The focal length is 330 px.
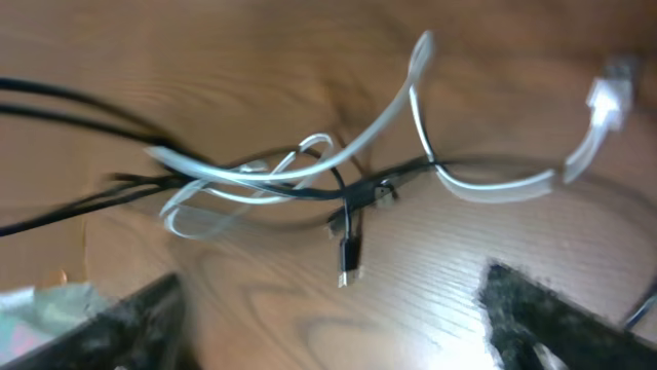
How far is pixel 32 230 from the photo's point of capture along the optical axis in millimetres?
790

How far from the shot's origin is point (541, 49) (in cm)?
19.1

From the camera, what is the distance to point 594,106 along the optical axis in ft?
0.58

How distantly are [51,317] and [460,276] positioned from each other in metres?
1.03

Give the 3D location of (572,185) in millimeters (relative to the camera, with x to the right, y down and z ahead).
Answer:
(137, 1, 184)

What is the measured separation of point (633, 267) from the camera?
0.17m

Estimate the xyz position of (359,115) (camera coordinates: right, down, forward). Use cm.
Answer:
(2.9, -5.6, 27.8)

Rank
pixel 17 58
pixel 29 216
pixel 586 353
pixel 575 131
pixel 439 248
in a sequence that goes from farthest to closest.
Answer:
pixel 29 216 > pixel 17 58 > pixel 439 248 > pixel 575 131 > pixel 586 353

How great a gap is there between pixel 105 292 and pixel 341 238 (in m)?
0.73

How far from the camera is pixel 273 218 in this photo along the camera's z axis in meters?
0.35

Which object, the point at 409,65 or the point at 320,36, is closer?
the point at 409,65

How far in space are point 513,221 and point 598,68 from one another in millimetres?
94

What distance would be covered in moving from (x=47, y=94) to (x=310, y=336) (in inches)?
33.40

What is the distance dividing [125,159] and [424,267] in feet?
2.04

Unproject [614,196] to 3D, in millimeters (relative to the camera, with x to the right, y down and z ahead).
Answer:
(151, 7, 172)

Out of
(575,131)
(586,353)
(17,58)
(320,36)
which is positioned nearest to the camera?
(586,353)

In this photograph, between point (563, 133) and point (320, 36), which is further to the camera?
point (320, 36)

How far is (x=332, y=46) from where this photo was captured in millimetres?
295

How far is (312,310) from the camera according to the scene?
321 millimetres

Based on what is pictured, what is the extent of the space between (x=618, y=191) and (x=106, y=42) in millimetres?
876

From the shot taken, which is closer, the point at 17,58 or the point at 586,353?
the point at 586,353

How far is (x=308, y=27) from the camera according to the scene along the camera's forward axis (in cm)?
31.3

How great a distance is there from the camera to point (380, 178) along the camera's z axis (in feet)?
0.87
